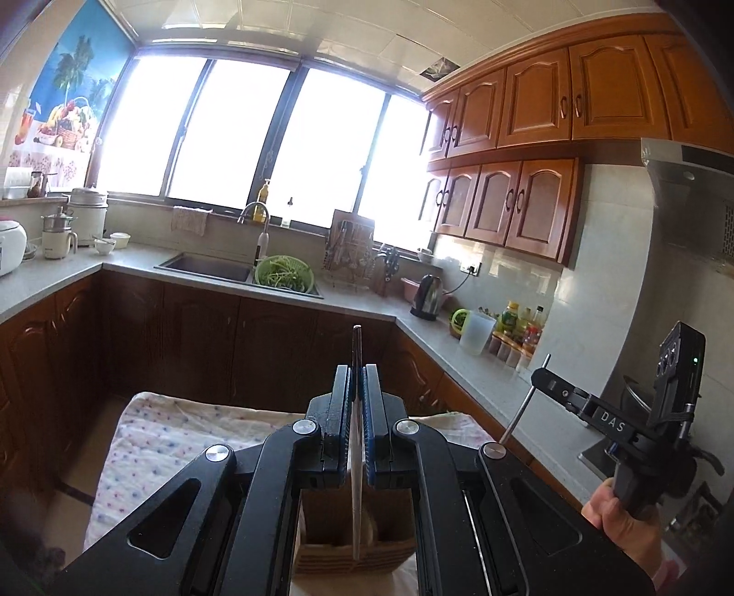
how far is pixel (535,126) from pixel (424,206) in real life
a) 3 feet
b) 2 feet
Answer: a
I wonder if pixel (424,206) is further away from the camera than pixel (392,364).
a) Yes
b) No
Answer: a
Which is nearer to us in this shot, pixel (516,348) or pixel (266,185)?
a) pixel (516,348)
b) pixel (266,185)
Answer: a
quick q: pixel (535,109) under 6 feet from the cam?
a) Yes
b) No
Answer: a
Guess how far pixel (405,271) is from the lens.
a) 3 feet
b) 10 feet
c) 6 feet
d) 2 feet
Answer: c
How far apart are pixel (405,271) and pixel (516,348) in real space, point to point?
a) 3 feet
b) 2 feet
Answer: a
I'd like to know the distance between pixel (266,185) and pixel (392,364).
a) 4 feet
b) 2 feet
c) 8 feet
Answer: a
